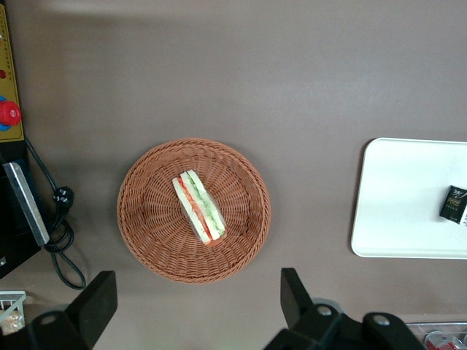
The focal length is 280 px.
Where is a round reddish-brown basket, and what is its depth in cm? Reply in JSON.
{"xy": [153, 233], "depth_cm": 59.1}
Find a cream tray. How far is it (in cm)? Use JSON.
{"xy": [401, 211], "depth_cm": 62.3}
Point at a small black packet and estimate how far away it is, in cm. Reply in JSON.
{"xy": [454, 203], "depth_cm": 60.0}
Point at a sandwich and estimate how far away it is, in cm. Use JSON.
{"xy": [199, 207], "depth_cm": 50.7}
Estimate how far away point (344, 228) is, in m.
0.625
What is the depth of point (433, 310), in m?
0.681
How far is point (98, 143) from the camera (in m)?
0.558
